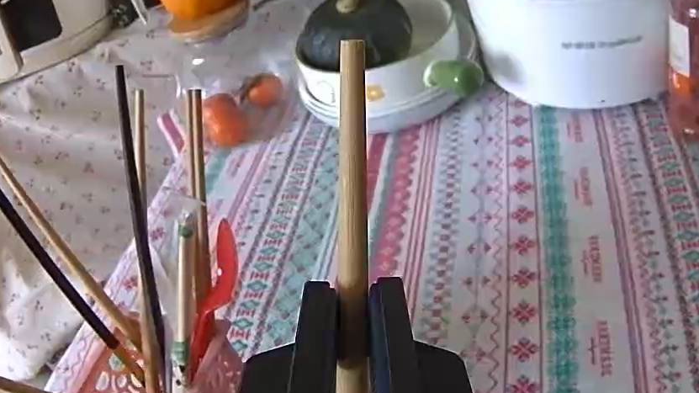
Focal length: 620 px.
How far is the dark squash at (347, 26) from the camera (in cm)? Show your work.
Real size: about 10.0 cm
Edges: (301, 31), (410, 21)
Apparent size = sqrt((410 - 301)^2 + (31 - 21)^2) = 109 px
Depth = focal length * real size / apparent size = 620 * 10.0 / 109 = 56.9 cm
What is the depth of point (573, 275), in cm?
38.4
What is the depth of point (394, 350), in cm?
9.7
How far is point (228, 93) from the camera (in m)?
0.633
